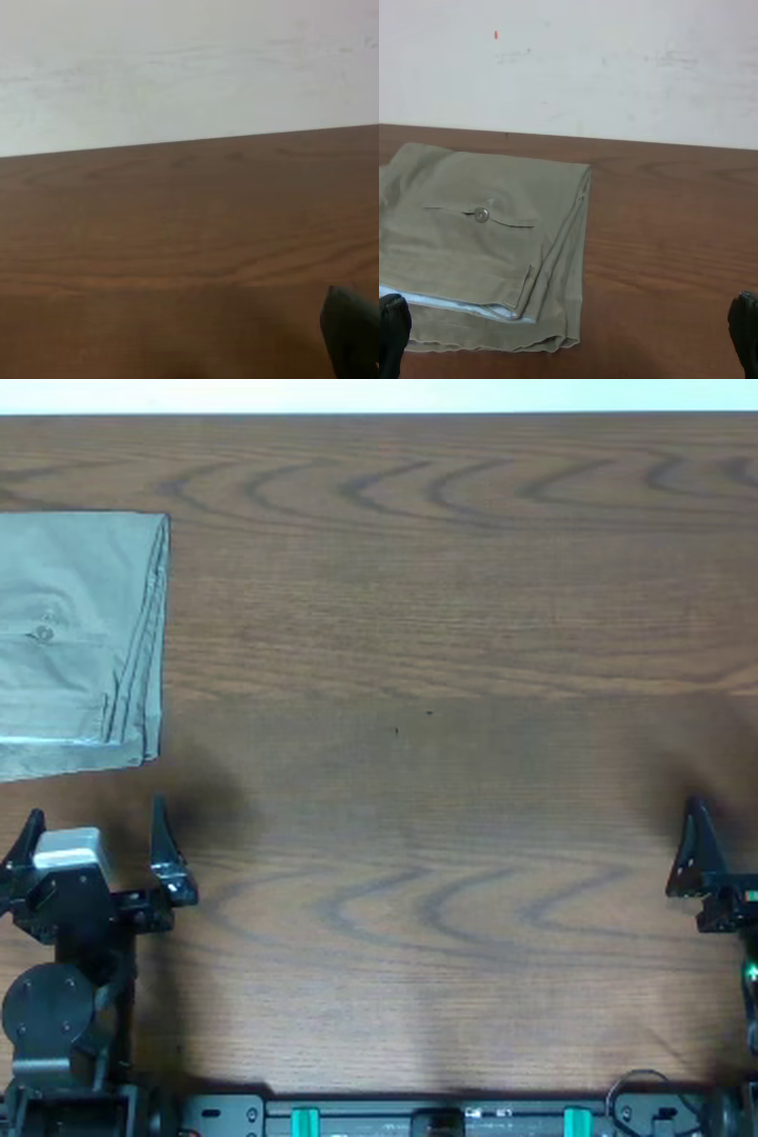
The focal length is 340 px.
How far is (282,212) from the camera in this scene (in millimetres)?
417

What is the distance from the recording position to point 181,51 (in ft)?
1.762

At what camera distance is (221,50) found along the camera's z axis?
541 mm

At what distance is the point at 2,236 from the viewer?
40.0cm

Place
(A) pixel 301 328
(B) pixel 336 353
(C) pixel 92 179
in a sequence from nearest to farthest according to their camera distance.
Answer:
(B) pixel 336 353, (A) pixel 301 328, (C) pixel 92 179

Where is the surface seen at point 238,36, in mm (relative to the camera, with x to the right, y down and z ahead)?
(74, -236, 534)

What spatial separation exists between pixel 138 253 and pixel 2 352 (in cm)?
15.4

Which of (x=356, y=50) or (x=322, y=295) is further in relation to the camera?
(x=356, y=50)

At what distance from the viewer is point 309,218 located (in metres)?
0.404

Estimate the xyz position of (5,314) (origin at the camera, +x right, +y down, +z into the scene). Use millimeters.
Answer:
(-170, 116, 298)

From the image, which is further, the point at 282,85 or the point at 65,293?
the point at 282,85

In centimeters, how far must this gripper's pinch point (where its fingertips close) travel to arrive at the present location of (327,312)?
4.8

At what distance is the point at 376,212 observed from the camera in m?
0.406

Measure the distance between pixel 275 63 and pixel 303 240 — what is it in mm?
316

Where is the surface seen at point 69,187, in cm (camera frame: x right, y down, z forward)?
(-17.9, -0.2, 49.6)

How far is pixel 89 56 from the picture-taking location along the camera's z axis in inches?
20.72

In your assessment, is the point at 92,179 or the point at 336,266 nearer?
the point at 336,266

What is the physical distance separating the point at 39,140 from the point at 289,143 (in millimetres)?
432

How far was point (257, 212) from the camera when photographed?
41.7cm

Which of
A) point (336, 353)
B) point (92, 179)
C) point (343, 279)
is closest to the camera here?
point (336, 353)

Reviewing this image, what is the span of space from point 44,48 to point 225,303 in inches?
18.31

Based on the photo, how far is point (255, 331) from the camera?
0.915 feet

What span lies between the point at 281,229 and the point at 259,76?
290 mm

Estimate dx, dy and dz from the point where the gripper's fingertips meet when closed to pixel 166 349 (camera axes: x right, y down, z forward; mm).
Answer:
(-8, 91, 172)

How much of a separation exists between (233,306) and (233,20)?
42.2 centimetres

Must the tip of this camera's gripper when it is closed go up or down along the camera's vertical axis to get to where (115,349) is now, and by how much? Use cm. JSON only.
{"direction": "down", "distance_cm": 9.3}

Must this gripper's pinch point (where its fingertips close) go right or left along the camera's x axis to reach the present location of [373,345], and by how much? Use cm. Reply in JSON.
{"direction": "right", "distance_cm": 5.1}
